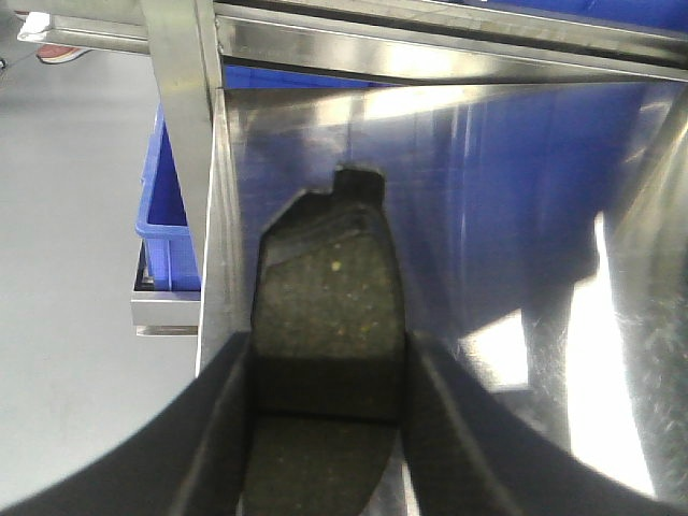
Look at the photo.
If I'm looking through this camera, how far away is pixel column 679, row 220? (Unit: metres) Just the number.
0.465
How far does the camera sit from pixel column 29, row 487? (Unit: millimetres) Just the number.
1056
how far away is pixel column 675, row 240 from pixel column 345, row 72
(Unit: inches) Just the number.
14.1
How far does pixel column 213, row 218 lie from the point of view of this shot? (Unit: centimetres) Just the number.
43.1
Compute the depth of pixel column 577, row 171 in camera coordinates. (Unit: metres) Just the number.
0.505
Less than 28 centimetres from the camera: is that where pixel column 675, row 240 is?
no
